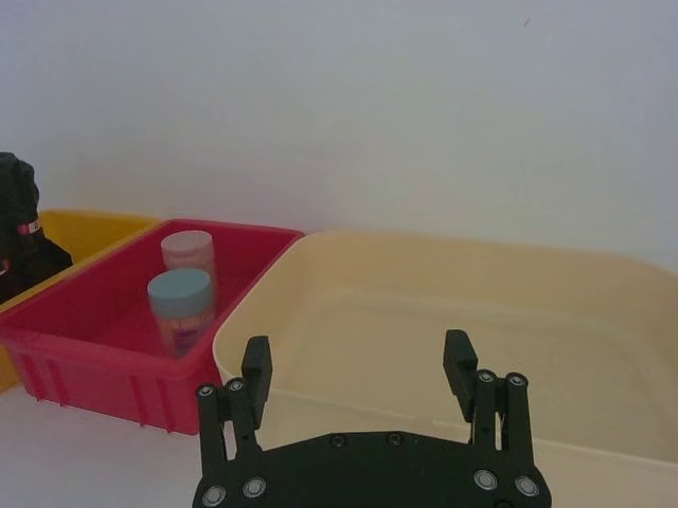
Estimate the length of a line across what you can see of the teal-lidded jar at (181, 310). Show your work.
True size ≈ 4.7 cm
Opposite edges: (156, 320), (213, 299)
Apparent size = √((213 − 156)² + (320 − 299)²) = 61 px
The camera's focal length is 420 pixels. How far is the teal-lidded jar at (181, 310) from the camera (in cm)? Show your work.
Distance from the camera = focal length × true size ÷ apparent size = 420 × 4.7 ÷ 61 = 32.4 cm
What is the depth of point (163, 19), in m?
0.42
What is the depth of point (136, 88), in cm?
46.0
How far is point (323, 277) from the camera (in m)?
0.46
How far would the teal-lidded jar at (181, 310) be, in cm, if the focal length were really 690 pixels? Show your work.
Distance from the camera = focal length × true size ÷ apparent size = 690 × 4.7 ÷ 61 = 53.2 cm
